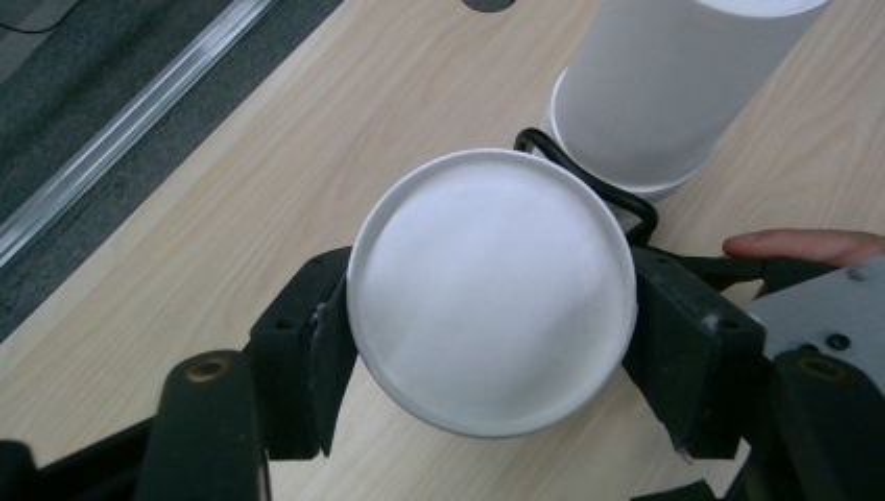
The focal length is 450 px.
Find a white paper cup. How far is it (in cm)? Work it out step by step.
Location: (493, 280)
Endpoints: (347, 293), (633, 293)
Size in pixels = 633 - 347 = 286 px
Physical size ≈ 5.5 cm
Depth = focal length × physical size / size in pixels = 450 × 5.5 / 286 = 8.7 cm
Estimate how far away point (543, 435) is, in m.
0.274
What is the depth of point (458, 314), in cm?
8.9
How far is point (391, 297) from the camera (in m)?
0.090
